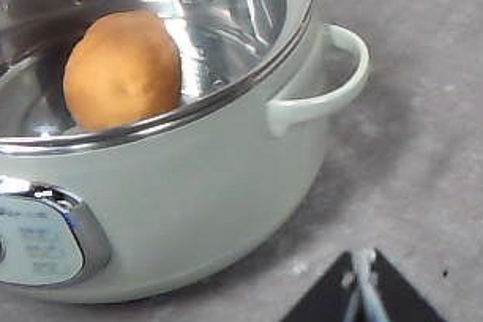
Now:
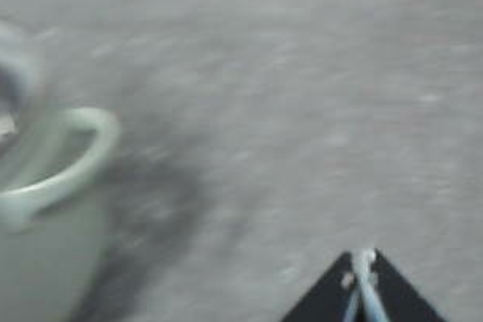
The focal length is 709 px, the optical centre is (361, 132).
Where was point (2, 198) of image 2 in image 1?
[271, 106]
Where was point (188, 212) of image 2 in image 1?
[393, 134]
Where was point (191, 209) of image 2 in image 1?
[397, 132]
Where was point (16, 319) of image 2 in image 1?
[253, 213]
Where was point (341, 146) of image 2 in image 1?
out of view
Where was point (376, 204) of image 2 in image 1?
out of view
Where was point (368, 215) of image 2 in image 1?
out of view
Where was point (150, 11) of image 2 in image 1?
out of view
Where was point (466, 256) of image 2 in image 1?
out of view
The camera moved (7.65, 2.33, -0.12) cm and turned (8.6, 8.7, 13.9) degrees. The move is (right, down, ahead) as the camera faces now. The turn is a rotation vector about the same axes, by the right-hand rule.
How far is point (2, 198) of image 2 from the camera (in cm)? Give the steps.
Match in image 1: (271, 106)
Lens distortion: small
Corrected for the turn = (271, 106) rotated by (-8.6, -8.7, -13.9) degrees = (168, 250)
Shift in x = 168 - 2 = 166 px
Pixels from centre = 168 - 361 = -193 px
Depth = (focal length * move right - pixels from centre * move ahead) / shift = (709 * 7.65 - (-193) * (-0.12)) / 166 = (5423.85 - 23.16) / 166 = 5400.69 / 166 = 32.5 cm
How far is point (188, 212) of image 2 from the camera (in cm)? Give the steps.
Match in image 1: (393, 134)
Lens distortion: small
Corrected for the turn = (393, 134) rotated by (-8.6, -8.7, -13.9) degrees = (298, 246)
Shift in x = 298 - 188 = 110 px
Pixels from centre = 298 - 361 = -63 px
Depth = (focal length * move right - pixels from centre * move ahead) / shift = (709 * 7.65 - (-63) * (-0.12)) / 110 = (5423.85 - 7.56) / 110 = 5416.29 / 110 = 49.2 cm
